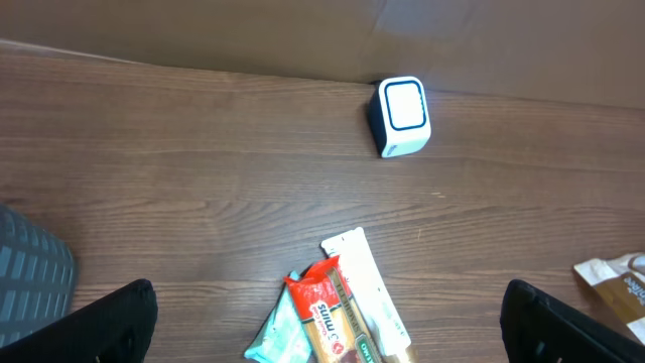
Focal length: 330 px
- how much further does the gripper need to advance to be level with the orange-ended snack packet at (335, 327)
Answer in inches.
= 9.7
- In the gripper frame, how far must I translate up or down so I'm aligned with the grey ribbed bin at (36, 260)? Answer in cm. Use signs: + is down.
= +15.9
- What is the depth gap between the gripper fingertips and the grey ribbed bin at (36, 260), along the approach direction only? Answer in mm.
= 207
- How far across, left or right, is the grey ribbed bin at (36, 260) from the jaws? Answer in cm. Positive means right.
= -31.3
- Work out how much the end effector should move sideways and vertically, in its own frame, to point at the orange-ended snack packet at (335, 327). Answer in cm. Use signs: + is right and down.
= [+1.4, +30.5]
